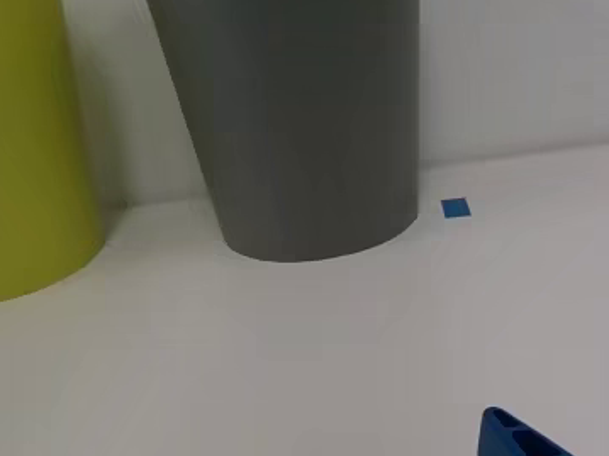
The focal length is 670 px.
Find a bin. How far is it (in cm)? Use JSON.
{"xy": [292, 65], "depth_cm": 41.1}
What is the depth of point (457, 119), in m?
0.595
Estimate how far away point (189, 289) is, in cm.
47.1
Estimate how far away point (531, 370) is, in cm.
31.9
